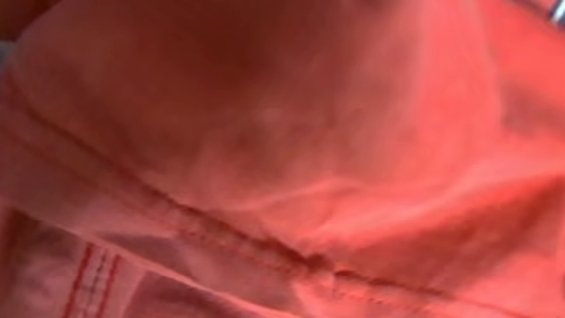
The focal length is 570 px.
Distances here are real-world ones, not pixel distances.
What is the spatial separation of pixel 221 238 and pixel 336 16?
0.060 m

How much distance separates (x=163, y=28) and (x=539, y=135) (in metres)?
0.115

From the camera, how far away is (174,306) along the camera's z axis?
0.153 meters

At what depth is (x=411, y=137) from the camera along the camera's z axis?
14.5 centimetres

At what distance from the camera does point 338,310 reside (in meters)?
0.154

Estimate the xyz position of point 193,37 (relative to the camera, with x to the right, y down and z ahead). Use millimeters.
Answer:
(-19, -27, 131)

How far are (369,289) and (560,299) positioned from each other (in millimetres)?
73

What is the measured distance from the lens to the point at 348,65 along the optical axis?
13.5cm

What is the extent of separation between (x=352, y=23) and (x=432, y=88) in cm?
2.8

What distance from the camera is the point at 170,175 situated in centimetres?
13.4

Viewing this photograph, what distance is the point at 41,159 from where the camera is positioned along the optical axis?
0.420 ft

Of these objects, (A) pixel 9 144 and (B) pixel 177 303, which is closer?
(A) pixel 9 144

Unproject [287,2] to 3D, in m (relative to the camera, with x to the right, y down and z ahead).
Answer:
(0.002, -0.035, 0.132)

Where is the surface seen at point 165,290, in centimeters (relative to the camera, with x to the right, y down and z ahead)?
(-3.1, 3.5, 15.2)

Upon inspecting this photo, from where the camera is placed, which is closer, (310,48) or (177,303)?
(310,48)

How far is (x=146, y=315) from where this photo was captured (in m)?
0.151

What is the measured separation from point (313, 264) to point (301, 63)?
5.5 centimetres

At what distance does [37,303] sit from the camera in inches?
5.48

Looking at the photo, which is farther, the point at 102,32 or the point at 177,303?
the point at 177,303

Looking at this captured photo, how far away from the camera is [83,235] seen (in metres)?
0.134

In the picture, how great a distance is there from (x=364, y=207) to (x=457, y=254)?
0.132 feet
